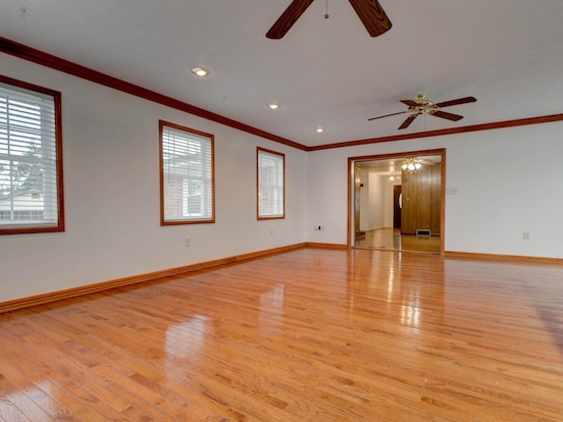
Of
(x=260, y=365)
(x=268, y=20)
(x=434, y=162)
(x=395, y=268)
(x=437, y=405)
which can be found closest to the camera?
(x=437, y=405)

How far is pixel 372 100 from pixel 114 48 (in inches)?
128

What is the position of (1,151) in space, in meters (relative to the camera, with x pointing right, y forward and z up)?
(-2.61, 2.81, 0.56)

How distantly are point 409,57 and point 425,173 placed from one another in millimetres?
7601

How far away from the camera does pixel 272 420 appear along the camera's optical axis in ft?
4.46

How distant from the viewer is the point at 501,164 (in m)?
5.64

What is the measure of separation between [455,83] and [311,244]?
15.5ft

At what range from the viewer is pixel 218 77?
3620 mm

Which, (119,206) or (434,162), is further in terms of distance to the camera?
(434,162)

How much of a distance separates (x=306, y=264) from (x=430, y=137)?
363 centimetres

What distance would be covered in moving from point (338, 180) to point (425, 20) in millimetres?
4778

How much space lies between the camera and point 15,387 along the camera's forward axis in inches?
62.8

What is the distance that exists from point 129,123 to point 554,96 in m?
5.74

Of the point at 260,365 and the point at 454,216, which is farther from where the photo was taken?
the point at 454,216

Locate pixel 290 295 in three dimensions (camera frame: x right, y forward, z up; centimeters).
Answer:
(9, 333, -92)

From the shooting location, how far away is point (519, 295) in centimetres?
336

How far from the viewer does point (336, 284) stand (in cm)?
377

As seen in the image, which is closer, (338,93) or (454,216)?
(338,93)

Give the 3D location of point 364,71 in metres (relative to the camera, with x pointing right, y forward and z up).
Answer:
(0.93, 3.47, 1.56)

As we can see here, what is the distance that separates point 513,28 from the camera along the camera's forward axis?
266cm

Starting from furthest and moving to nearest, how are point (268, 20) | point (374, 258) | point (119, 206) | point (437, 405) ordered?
point (374, 258)
point (119, 206)
point (268, 20)
point (437, 405)

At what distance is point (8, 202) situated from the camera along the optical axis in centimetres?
287

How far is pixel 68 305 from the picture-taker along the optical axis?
2.98 meters
